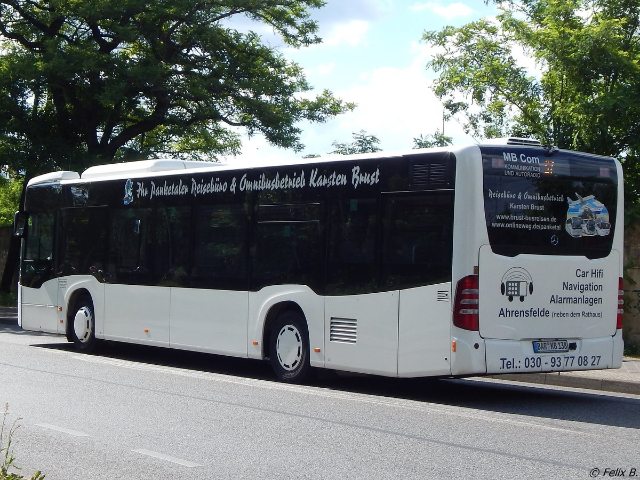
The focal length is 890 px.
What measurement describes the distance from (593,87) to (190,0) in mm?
15124

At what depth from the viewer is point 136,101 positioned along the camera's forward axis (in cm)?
2767

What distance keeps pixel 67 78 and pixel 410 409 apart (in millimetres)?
19047

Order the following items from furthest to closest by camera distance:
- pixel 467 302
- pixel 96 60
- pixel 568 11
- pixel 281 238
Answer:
1. pixel 96 60
2. pixel 568 11
3. pixel 281 238
4. pixel 467 302

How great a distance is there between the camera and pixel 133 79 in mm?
26422

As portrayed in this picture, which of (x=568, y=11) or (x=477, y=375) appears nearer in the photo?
(x=477, y=375)

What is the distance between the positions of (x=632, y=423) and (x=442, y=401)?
2.28 meters

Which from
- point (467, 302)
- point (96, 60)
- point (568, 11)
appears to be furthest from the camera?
point (96, 60)

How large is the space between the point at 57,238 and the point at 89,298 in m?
1.50

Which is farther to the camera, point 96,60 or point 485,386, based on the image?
point 96,60

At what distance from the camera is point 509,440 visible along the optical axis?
25.3 feet

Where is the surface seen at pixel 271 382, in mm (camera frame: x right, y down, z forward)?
(-648, 1908, 11961)

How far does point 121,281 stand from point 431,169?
264 inches

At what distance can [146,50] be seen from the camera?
28.0 metres

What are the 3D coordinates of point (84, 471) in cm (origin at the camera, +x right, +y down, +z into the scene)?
(-167, 165, 633)

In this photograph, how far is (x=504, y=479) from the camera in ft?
20.3

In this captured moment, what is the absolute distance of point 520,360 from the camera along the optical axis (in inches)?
388

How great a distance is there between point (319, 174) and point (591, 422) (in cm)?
459

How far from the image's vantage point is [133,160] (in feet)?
92.4

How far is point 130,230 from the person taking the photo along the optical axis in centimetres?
1458

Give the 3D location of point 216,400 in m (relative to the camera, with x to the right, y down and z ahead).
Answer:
(-1.16, 1.80, 9.98)

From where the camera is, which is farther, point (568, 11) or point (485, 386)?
point (568, 11)

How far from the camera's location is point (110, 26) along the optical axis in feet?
89.2
